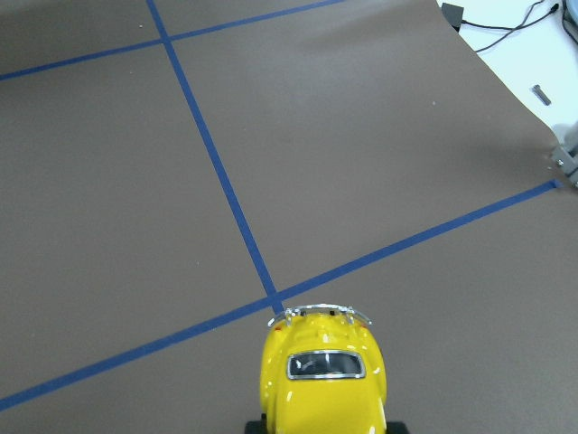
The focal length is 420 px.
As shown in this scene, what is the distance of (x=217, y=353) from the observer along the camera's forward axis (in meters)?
0.384

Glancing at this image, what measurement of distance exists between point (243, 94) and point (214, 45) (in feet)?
0.336

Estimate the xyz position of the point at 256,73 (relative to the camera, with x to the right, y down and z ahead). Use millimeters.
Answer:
(-43, -190, 560)

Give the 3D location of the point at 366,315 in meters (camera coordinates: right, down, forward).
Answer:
(0.075, 0.097, 0.408)

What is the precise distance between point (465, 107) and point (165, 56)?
0.409 m

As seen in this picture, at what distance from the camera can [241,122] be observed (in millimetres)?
518

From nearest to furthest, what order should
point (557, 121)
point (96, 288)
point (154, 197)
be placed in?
point (96, 288)
point (154, 197)
point (557, 121)

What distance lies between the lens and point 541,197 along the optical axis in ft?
1.601

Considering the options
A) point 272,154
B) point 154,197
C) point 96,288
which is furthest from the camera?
point 272,154

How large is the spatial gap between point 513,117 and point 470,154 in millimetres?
96

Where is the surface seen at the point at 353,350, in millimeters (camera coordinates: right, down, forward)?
(23, 49, 151)

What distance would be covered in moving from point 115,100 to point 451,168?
0.424 metres

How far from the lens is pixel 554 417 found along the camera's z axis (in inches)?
14.68

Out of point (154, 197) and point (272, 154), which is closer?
point (154, 197)

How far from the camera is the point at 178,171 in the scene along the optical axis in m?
0.478

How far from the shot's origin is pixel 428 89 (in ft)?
1.851

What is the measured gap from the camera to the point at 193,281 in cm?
41.5

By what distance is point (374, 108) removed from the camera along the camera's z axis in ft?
1.775

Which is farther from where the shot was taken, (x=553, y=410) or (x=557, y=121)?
(x=557, y=121)

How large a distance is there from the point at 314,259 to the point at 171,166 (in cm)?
19.8

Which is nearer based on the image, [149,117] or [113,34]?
[149,117]

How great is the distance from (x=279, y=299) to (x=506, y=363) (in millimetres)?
223

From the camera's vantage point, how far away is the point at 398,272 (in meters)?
0.432
